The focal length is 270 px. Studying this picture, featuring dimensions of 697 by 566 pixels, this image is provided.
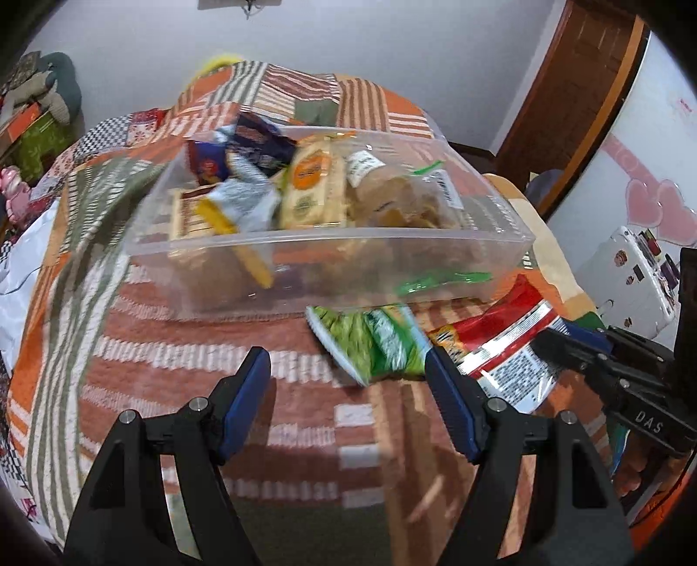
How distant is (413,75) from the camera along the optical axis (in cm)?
128.4

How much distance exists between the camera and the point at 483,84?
4.522 feet

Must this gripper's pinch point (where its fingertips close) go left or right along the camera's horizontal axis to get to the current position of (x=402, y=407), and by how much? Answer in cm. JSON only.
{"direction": "right", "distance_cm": 3.0}

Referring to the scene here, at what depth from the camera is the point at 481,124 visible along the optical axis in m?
1.72

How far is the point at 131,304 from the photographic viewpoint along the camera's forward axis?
15.5cm

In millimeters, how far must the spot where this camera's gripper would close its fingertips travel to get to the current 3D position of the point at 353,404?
35

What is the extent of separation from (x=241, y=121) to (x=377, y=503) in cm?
24.6

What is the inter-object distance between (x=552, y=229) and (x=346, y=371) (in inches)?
55.75

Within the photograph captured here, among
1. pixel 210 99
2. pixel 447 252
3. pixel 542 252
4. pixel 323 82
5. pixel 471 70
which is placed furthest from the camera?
pixel 471 70

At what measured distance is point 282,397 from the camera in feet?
0.44

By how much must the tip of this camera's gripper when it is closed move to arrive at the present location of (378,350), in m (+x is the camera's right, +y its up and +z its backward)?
(0.017, -0.004, -0.017)

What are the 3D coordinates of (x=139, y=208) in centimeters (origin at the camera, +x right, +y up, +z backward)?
(-20.6, 7.2, -19.6)

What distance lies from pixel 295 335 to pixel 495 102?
2.31 m

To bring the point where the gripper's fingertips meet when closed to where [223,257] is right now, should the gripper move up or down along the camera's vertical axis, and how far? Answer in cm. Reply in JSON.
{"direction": "up", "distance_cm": 4.7}

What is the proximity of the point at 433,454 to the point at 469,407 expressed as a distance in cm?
7.2

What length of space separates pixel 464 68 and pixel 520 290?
1.93m

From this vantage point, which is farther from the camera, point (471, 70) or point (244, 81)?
point (471, 70)

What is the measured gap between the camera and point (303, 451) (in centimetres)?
11.6

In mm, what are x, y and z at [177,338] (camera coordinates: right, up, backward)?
(-111, -37, -145)

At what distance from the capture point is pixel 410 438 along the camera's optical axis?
12.6cm

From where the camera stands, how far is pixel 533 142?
4.919 feet

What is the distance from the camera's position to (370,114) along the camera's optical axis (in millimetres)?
542

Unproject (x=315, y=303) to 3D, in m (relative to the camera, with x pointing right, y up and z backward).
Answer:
(-0.022, -0.014, -0.171)

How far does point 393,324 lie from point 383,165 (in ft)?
0.33

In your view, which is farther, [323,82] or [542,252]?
[323,82]

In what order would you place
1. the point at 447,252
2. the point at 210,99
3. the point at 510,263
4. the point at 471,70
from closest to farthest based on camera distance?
the point at 447,252 < the point at 510,263 < the point at 210,99 < the point at 471,70

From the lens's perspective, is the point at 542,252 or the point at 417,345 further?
the point at 542,252
